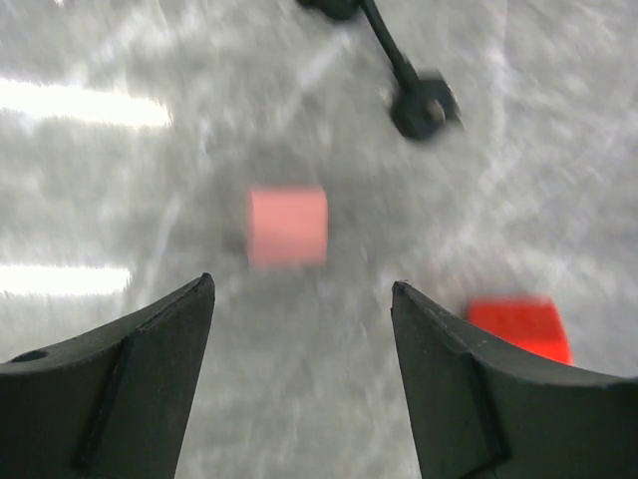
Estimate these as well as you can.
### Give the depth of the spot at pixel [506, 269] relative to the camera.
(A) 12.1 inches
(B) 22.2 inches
A

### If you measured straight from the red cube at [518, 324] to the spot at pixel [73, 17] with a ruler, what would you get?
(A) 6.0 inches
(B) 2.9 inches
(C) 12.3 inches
C

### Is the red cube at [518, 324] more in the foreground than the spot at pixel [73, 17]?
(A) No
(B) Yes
A

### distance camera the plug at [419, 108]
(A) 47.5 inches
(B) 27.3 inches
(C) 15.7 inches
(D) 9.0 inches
D

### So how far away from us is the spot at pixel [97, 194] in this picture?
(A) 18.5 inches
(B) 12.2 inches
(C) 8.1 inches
C

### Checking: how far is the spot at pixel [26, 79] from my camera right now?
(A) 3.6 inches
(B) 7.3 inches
B

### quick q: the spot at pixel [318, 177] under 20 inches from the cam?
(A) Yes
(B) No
A

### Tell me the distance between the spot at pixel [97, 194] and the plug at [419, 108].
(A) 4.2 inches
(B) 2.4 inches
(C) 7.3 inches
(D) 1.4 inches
C

